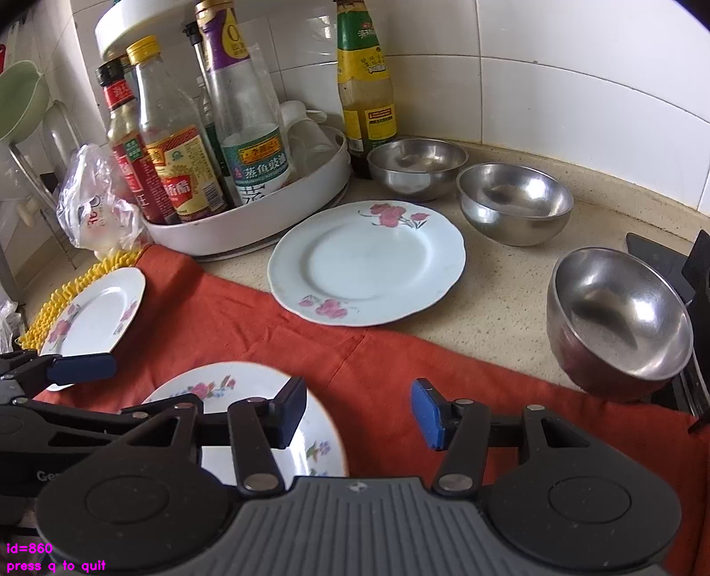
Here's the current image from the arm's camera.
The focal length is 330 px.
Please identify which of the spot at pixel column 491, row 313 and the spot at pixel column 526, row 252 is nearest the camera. The spot at pixel column 491, row 313.
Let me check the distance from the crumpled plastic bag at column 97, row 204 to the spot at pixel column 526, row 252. Approx. 48.6 centimeters.
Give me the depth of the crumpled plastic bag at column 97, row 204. Approx. 29.7 centimeters.
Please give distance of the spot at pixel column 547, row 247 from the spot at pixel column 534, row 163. Approx. 14.6 centimeters.
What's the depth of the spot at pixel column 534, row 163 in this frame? Approx. 35.5 centimeters.
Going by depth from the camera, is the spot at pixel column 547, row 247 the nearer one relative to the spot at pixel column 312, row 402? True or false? False.
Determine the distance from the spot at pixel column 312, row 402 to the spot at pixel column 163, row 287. Approx. 22.0 centimeters.
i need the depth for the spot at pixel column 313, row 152 Approx. 36.8 centimeters.
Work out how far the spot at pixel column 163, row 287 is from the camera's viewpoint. Approx. 30.4 centimeters.
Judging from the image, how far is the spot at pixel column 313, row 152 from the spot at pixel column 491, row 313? Approx. 27.7 centimeters.
